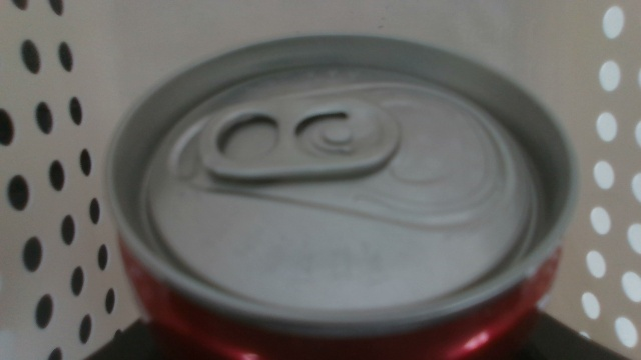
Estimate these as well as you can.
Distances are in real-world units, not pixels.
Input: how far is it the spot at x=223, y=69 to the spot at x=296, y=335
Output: 4 inches
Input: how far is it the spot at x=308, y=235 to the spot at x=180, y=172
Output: 2 inches
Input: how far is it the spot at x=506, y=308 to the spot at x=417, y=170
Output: 3 inches
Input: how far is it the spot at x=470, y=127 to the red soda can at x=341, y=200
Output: 2 inches
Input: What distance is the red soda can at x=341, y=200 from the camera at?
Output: 6 inches
